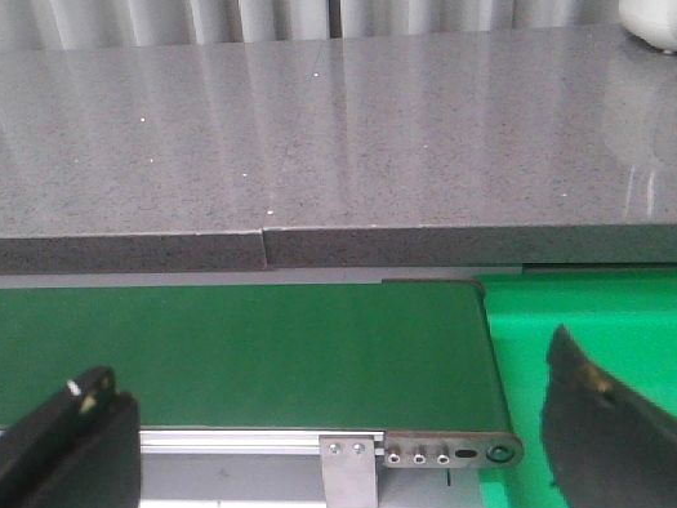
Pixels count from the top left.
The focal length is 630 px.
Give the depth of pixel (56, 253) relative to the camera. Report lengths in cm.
about 55.9 centimeters
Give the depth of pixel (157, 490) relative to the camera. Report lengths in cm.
about 44.3 centimeters
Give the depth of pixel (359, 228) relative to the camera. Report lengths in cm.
about 53.5 centimeters
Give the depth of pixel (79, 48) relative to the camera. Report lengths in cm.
about 109.5 centimeters
